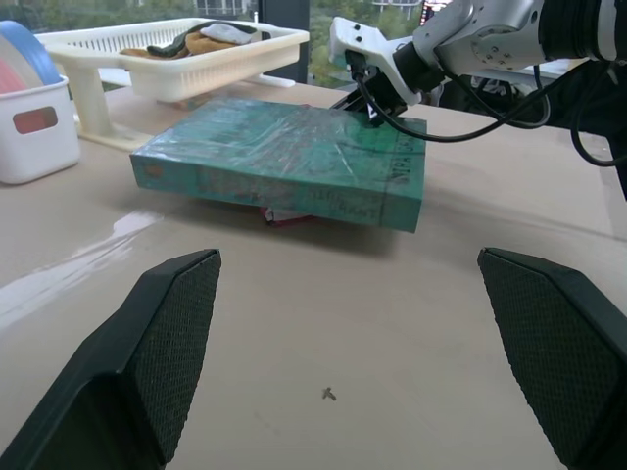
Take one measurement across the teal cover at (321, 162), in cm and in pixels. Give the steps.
Physical size ≈ 23.4 cm
Edge pixels: (157, 135), (423, 179)
Size in the image = sqrt((423 - 157)^2 + (179 - 135)^2) = 270 px
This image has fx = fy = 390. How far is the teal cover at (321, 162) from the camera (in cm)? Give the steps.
Distance = focal length * physical size / size in the image = 390 * 23.4 / 270 = 33.8 cm
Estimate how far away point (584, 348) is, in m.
0.07
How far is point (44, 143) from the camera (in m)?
0.36
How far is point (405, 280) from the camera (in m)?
0.27
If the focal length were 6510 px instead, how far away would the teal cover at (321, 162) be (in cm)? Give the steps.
Distance = focal length * physical size / size in the image = 6510 * 23.4 / 270 = 564.2 cm
